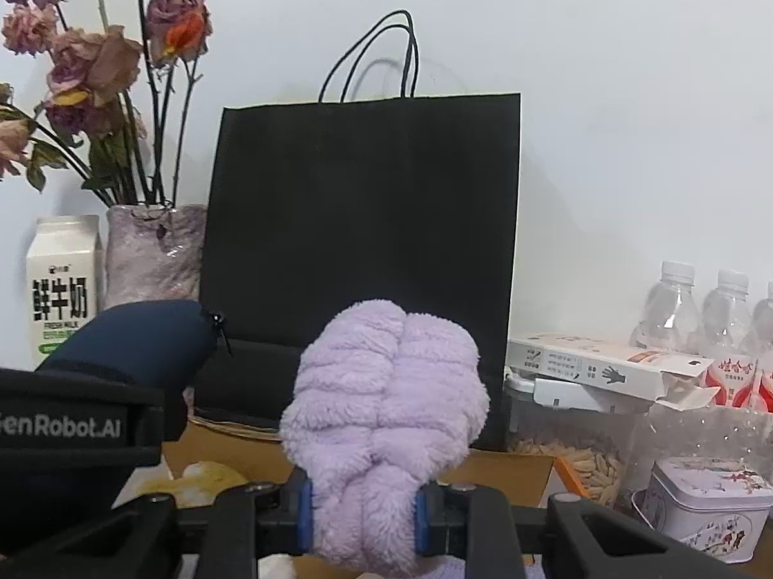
**Across, is the lilac plush at (386, 397) bigger than 30 millimeters?**
Yes.

**Could you tell me how far apart the lilac plush at (386, 397) and the cardboard box at (515, 468) really are?**
Best guess: 234 millimeters.

**In terms of distance to the camera, which is greater: the cardboard box at (515, 468) or the lilac plush at (386, 397)?**
The cardboard box is further.

